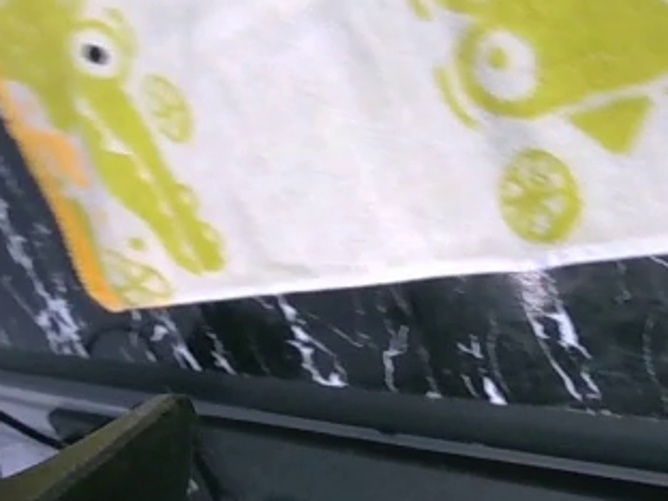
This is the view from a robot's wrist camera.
Can you tell how far the spot at pixel (x=660, y=163) is from the camera? Roughly is fine.
Answer: About 26 centimetres.
Estimate how far the spot at pixel (x=328, y=272) lies from the spot at pixel (x=514, y=380) in the physical scene. Roughly is fine.
Answer: About 10 centimetres.
i need the depth for the spot at pixel (x=114, y=189)
Roughly is fine.
Answer: About 48 centimetres.
What's the distance to the spot at pixel (x=328, y=272) from the camera position? Roughly is fine.
Answer: About 39 centimetres.
Depth-wise, the spot at pixel (x=108, y=478) or the spot at pixel (x=390, y=129): which comes first?
Answer: The spot at pixel (x=108, y=478).
Identify whichever of the spot at pixel (x=268, y=377) and the spot at pixel (x=514, y=380) lies farther from the camera.
Answer: The spot at pixel (x=268, y=377).
